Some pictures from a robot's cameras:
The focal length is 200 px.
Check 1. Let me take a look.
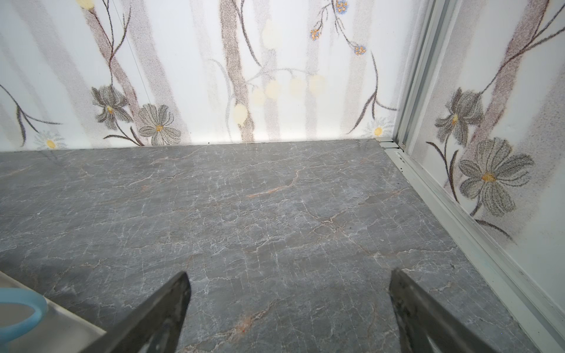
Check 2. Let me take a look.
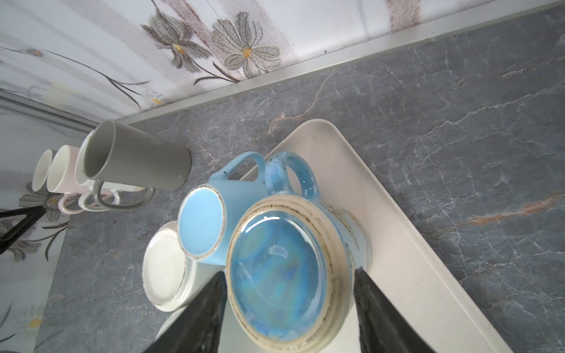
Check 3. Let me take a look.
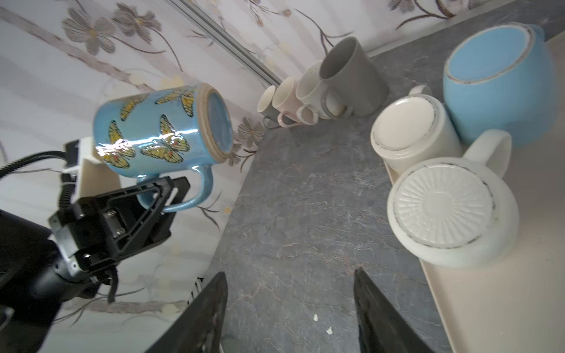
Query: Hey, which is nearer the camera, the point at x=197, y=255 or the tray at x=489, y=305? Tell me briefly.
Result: The tray at x=489, y=305, I think.
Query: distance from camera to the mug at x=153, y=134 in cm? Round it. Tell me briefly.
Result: Estimated at 18 centimeters.
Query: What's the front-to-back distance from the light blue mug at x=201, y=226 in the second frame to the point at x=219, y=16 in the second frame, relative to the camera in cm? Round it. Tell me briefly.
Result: by 9 centimeters
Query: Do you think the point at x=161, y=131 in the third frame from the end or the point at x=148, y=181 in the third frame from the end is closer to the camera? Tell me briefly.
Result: The point at x=148, y=181 in the third frame from the end is closer.
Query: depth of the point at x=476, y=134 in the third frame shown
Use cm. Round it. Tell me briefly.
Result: Its depth is about 21 centimeters.
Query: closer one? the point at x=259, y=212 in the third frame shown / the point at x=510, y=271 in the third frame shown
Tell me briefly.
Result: The point at x=510, y=271 in the third frame shown is the nearer one.
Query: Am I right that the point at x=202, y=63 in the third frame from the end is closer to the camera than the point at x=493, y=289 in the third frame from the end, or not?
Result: No.
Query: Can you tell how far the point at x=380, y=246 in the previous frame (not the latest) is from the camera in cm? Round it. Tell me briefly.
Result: 19 centimeters or so.
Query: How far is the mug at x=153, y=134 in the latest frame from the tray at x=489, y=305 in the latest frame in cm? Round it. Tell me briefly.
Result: Straight line: 35 centimeters.
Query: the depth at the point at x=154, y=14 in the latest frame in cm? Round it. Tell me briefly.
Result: I'd estimate 56 centimeters.
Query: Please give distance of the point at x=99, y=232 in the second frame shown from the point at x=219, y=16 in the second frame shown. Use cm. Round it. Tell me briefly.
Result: It's about 51 centimeters.
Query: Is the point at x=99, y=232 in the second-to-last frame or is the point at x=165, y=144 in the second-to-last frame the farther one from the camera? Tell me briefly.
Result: The point at x=99, y=232 in the second-to-last frame is further away.
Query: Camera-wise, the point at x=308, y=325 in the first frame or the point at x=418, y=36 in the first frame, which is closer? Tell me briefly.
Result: the point at x=308, y=325 in the first frame
